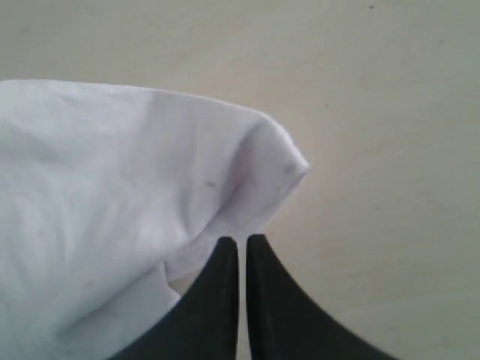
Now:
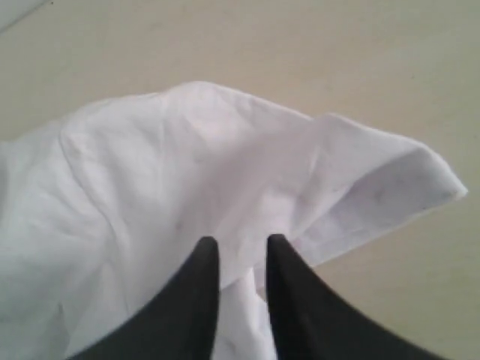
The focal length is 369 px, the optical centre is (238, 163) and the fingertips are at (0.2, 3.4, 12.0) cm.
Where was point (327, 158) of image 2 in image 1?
[195, 140]
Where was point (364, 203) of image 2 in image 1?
[246, 192]
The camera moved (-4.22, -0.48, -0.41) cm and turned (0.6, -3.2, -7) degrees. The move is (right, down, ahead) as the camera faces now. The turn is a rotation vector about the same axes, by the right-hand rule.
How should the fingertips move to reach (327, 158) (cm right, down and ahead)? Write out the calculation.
In image 1: (195, 140)
Lens distortion: small
Without the rotation = (195, 140) rotated by (-0.6, 3.2, 7) degrees = (219, 140)
Parallax in x = 219 - 327 = -108 px
Pixels from centre = 219 - 238 = -19 px
Depth = (focal length × move right - pixels from centre × move ahead) / parallax = (369 × (-4.22) - (-19) × (-0.41)) / (-108) = (-1557.18 - 7.79) / (-108) = -1564.97 / (-108) = 14.5 cm
Right of the camera = (x - centre x) × depth / focal length = (327 - 238) × 14.5 / 369 = 3.5 cm
Down from the camera = (y - centre y) × depth / focal length = (158 - 163) × 14.5 / 369 = -0.2 cm
From the fingertips = (right, down, depth) - fingertips = (3.5, -0.2, 14.5) - (0.2, 3.4, 12.0) = (3.3, -3.6, 2.5) cm
Would the fingertips close on that exact spot? no
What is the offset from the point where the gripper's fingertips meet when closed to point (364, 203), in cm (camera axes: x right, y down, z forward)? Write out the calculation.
In image 1: (246, 192)
Lens distortion: small
Without the rotation = (246, 192) rotated by (-0.6, 3.2, 7) degrees = (263, 198)
Parallax in x = 263 - 364 = -101 px
Pixels from centre = 263 - 238 = 25 px
Depth = (focal length × move right - pixels from centre × move ahead) / parallax = (369 × (-4.22) - 25 × (-0.41)) / (-101) = (-1557.18 - (-10.25)) / (-101) = -1546.93 / (-101) = 15.3 cm
Right of the camera = (x - centre x) × depth / focal length = (364 - 238) × 15.3 / 369 = 5.2 cm
Down from the camera = (y - centre y) × depth / focal length = (203 - 163) × 15.3 / 369 = 1.7 cm
From the fingertips = (right, down, depth) - fingertips = (5.2, 1.7, 15.3) - (0.2, 3.4, 12.0) = (5.0, -1.7, 3.3) cm
Would the fingertips close on that exact spot? no
